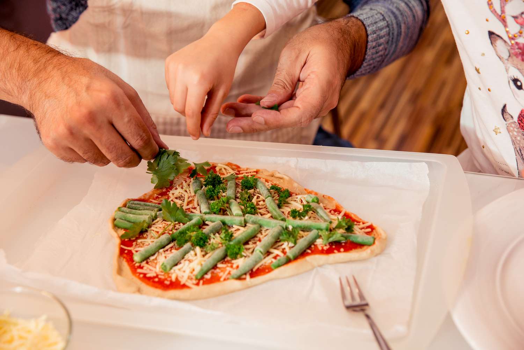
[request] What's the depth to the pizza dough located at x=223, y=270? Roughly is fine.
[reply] Around 71 centimeters
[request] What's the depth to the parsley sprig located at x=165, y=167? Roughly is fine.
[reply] Around 81 centimeters
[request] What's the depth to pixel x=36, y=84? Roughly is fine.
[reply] Around 77 centimeters
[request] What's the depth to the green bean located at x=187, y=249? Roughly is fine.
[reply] Around 73 centimeters
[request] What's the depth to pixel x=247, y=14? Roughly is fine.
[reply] Around 80 centimeters
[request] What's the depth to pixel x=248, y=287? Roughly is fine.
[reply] Around 70 centimeters
